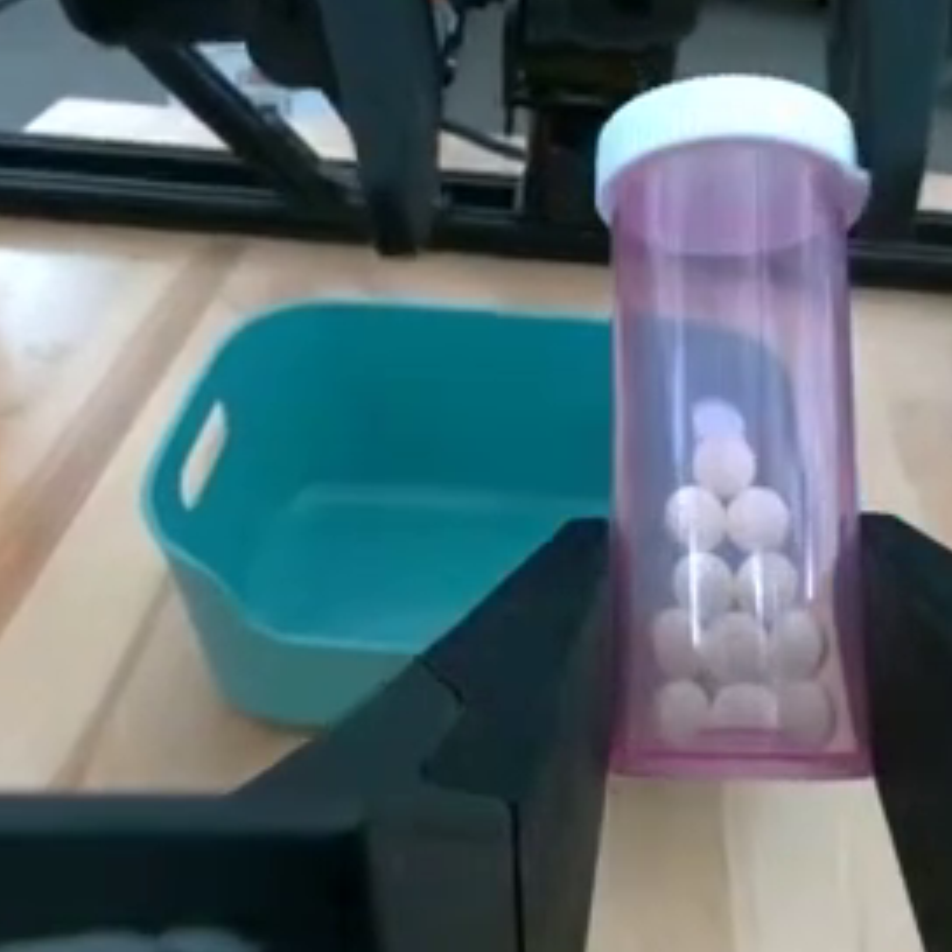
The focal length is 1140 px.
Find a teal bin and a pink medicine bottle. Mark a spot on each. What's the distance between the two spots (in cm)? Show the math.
Teal bin: at (418, 442), depth ≈ 43.4 cm
Pink medicine bottle: at (729, 183), depth ≈ 10.5 cm
Gap in the image plane ≈ 9.7 cm
Depth gap = 43.4 − 10.5 = 32.9 cm
Distance = √(gap in the image plane² + depth gap²) = √(9.7² + 32.9²) = 34.3 cm
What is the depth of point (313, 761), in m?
0.062
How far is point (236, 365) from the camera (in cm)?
38.6
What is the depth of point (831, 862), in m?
0.323
